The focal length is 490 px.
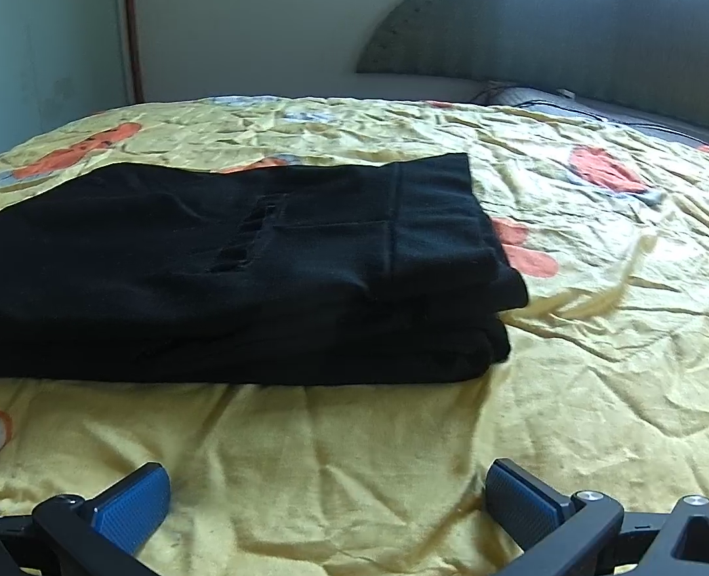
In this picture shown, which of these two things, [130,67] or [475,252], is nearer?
[475,252]

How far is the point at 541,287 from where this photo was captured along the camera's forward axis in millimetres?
248

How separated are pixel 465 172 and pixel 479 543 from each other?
232 mm

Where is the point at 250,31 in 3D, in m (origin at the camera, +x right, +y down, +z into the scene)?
(-0.332, -0.872, 1.449)

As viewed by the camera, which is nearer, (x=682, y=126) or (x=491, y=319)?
(x=491, y=319)

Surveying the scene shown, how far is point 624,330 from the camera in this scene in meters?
0.221

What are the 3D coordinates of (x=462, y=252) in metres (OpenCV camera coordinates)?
(0.042, -0.014, 0.189)

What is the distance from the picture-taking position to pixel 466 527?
13.5 centimetres

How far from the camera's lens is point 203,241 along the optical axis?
0.788ft

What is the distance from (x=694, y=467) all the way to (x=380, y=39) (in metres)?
1.513

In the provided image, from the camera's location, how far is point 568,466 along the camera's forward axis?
0.502ft

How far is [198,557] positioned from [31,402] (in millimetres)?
107

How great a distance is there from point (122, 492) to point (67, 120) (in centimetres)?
157.7

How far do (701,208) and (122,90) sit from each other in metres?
1.753

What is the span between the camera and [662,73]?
1.127 meters

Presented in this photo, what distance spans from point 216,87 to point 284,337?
163.1 centimetres

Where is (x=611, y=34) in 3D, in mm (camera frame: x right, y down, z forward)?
(741, -764, 1138)

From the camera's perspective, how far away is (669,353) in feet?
0.675

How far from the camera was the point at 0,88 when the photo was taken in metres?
0.991

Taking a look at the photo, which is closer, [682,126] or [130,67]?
[682,126]

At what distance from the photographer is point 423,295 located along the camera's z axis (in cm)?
18.3

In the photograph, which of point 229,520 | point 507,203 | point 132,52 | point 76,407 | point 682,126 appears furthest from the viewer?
point 132,52

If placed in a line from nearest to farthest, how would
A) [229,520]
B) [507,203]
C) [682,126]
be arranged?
1. [229,520]
2. [507,203]
3. [682,126]
